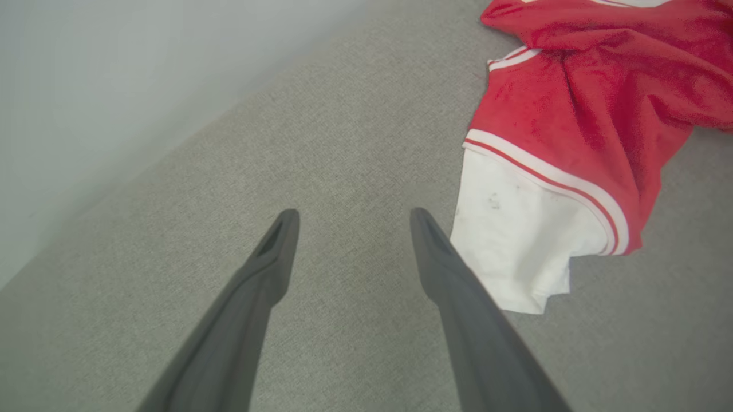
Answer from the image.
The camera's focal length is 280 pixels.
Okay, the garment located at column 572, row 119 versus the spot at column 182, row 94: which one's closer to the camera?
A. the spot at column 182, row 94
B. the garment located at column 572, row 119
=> B. the garment located at column 572, row 119
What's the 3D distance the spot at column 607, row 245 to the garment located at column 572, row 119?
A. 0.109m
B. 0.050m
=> A. 0.109m
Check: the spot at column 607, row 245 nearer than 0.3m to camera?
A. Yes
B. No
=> A. Yes
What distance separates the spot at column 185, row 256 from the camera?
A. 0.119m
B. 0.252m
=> B. 0.252m
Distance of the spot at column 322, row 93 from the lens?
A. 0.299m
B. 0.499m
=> A. 0.299m
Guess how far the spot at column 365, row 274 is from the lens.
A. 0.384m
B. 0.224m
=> B. 0.224m
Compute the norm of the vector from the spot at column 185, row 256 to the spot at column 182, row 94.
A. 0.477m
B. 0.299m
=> B. 0.299m
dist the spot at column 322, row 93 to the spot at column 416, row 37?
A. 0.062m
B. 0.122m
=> B. 0.122m
